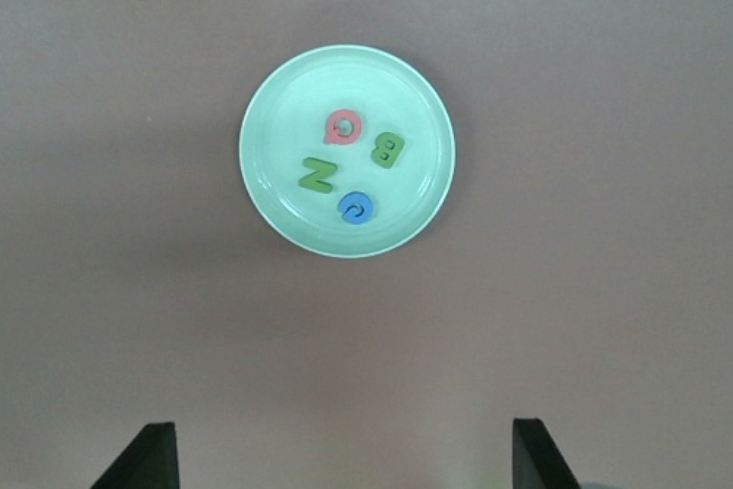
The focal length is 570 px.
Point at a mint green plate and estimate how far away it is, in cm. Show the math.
Pixel: (347, 137)
Endpoints: (271, 75), (423, 226)
Size in the image = sqrt((423 - 271)^2 + (226 - 75)^2) = 214 px
Actual size ≈ 19.7 cm
Distance from the camera = focal length * actual size / size in the image = 570 * 19.7 / 214 = 52.5 cm
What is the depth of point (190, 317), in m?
0.604
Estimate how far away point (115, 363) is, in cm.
62.4
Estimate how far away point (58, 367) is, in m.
0.627
